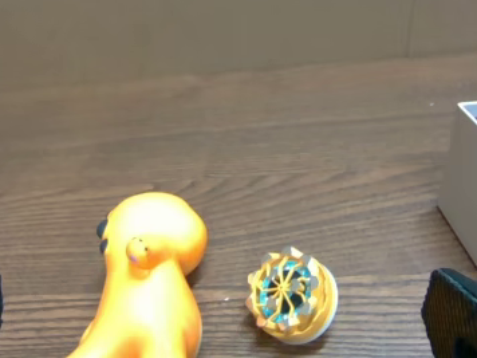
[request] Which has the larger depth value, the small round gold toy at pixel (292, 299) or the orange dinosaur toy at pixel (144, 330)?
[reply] The small round gold toy is the farther one.
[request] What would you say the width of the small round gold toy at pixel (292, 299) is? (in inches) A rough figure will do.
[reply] Something like 2 inches.
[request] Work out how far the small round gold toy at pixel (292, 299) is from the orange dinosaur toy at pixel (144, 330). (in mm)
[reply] They're about 88 millimetres apart.
